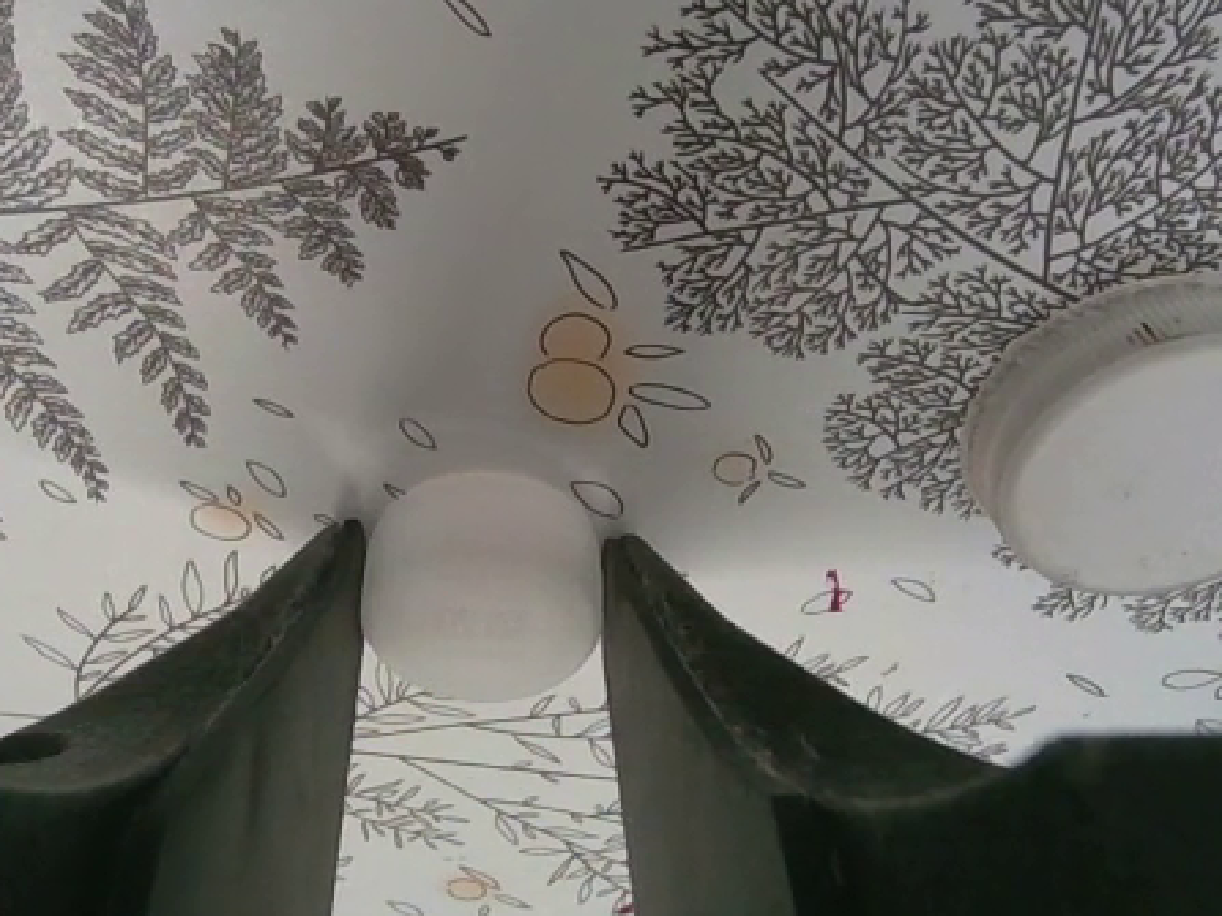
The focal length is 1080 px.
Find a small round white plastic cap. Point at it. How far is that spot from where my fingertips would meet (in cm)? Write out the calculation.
Where the fingertips would meet: at (479, 550), depth ≈ 14.9 cm
Small round white plastic cap: at (482, 572), depth ≈ 13.7 cm
Forward = object depth − fingertip depth = 13.7 − 14.9 = -1.2 cm
Right of the fingertips ≈ 0.1 cm
Down from the fingertips ≈ 0.1 cm
Distance = √(forward² + right² + down²) = √((-1.2)² + 0.1² + 0.1²) = 1.2 cm
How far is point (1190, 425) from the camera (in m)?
0.118
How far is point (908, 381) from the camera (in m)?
0.130
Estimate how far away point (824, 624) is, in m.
0.156
